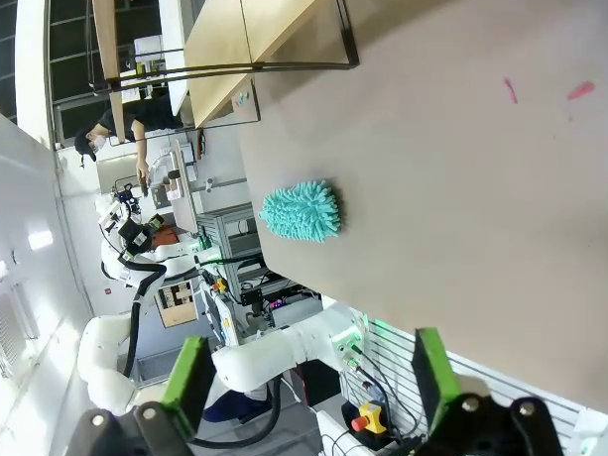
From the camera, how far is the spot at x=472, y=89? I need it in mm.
roughly 329 mm
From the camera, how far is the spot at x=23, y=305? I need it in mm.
roughly 2453 mm
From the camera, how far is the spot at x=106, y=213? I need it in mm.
roughly 868 mm
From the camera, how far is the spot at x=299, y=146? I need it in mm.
roughly 703 mm
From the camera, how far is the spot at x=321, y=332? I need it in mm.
roughly 907 mm
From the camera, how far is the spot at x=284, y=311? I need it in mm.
roughly 2602 mm
